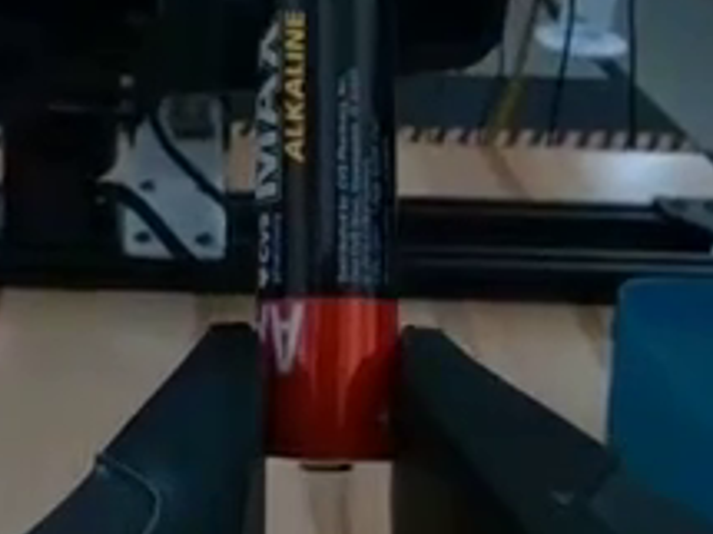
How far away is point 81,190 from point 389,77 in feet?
1.366

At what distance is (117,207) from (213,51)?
0.411 metres

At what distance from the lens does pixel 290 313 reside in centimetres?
10.1

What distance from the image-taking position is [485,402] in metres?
0.088

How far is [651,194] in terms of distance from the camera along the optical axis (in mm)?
640

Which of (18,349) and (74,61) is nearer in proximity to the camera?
(74,61)

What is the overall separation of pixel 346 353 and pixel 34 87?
0.114 metres

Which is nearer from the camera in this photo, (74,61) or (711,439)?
(74,61)

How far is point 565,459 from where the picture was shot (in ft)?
0.258

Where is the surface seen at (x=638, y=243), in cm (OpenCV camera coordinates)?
(14.4, -1.3, 58.7)

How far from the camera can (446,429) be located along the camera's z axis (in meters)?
0.083

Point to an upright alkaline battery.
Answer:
(323,187)

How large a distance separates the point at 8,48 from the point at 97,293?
13.05 inches

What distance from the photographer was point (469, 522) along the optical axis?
0.077 m

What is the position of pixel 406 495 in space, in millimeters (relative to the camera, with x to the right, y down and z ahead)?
(4, 19, 93)

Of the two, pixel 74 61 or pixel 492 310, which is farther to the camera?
pixel 492 310

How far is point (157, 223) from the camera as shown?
514mm

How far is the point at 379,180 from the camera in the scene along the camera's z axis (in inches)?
4.08
